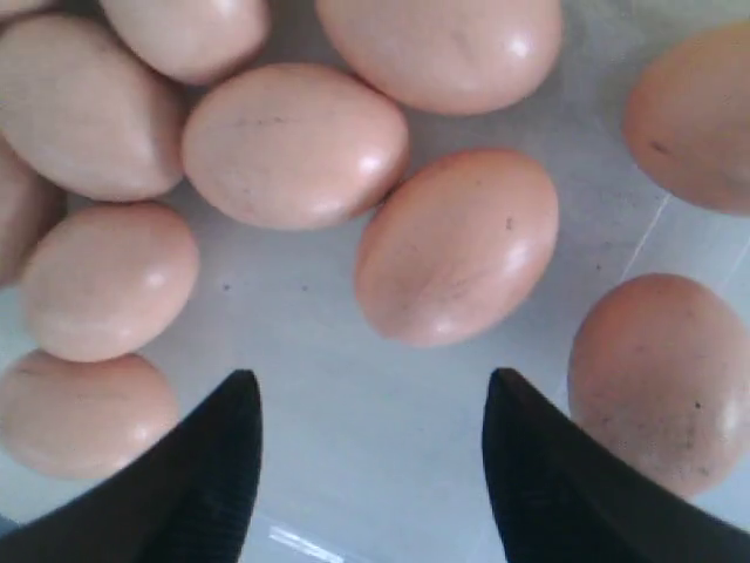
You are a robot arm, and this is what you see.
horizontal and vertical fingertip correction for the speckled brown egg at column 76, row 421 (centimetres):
9 to the left and 3 down
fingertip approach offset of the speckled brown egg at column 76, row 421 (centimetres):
4
